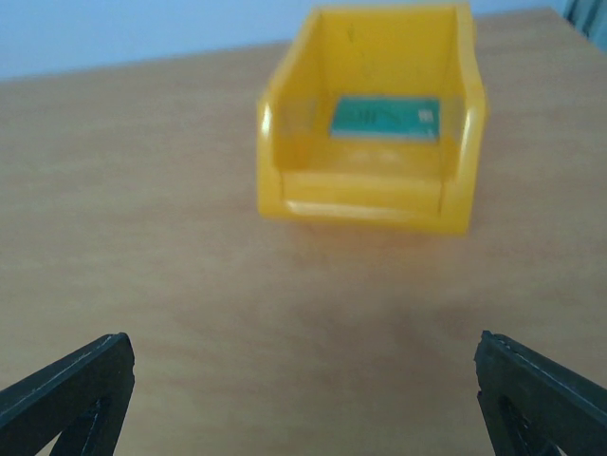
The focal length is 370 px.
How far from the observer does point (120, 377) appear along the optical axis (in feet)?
0.295

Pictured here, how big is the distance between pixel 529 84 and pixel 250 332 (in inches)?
12.29

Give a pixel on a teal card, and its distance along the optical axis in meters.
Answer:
[384,119], 0.304 meters

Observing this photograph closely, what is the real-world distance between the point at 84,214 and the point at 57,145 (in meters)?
0.116

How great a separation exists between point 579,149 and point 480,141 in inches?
5.08

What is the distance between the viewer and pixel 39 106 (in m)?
0.407

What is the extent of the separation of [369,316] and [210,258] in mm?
105

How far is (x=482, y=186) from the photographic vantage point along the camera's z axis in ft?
0.815

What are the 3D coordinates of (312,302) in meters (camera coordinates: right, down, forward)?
(0.006, 0.043, 0.207)

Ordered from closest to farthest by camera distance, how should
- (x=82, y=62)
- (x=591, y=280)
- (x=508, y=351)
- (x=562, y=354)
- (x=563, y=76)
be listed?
(x=508, y=351), (x=562, y=354), (x=591, y=280), (x=563, y=76), (x=82, y=62)

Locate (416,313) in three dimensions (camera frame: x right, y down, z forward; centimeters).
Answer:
(6.1, 4.6, 19.5)

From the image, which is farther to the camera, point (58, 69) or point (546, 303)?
point (58, 69)

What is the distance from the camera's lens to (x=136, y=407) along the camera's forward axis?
0.594 feet

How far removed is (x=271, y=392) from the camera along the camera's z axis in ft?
0.583

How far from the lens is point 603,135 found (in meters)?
0.266

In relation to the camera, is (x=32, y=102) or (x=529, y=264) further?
(x=32, y=102)

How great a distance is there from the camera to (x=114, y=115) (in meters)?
0.373

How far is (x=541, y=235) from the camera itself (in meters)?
0.217
